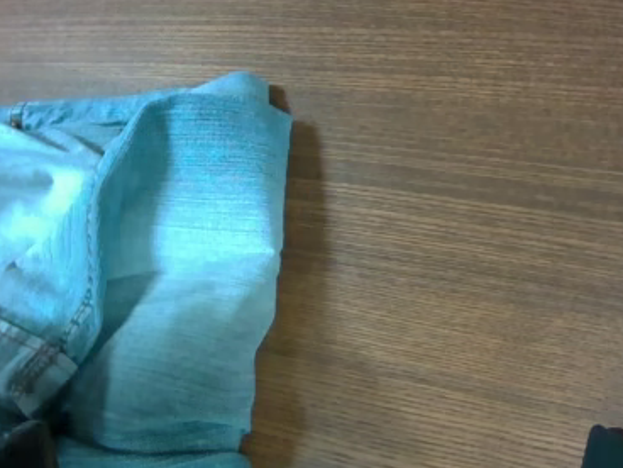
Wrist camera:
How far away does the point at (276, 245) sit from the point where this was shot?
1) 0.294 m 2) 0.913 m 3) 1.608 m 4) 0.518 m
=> 1) 0.294 m
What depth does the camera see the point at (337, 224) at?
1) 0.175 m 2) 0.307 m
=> 2) 0.307 m
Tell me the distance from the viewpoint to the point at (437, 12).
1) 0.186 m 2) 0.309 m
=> 2) 0.309 m
